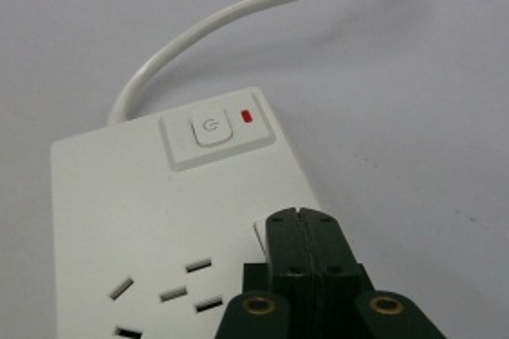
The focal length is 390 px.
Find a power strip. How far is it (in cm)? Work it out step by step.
Position in the image: (172, 179)
Endpoints: (56, 284), (297, 164)
Span in the image = √((297 - 56)² + (284 - 164)²) = 269 px
Real span ≈ 8.4 cm
Depth = focal length · real span / span in the image = 390 · 8.4 / 269 = 12.2 cm
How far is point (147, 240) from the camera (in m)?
0.122
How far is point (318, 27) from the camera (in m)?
0.211
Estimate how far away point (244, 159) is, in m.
0.136
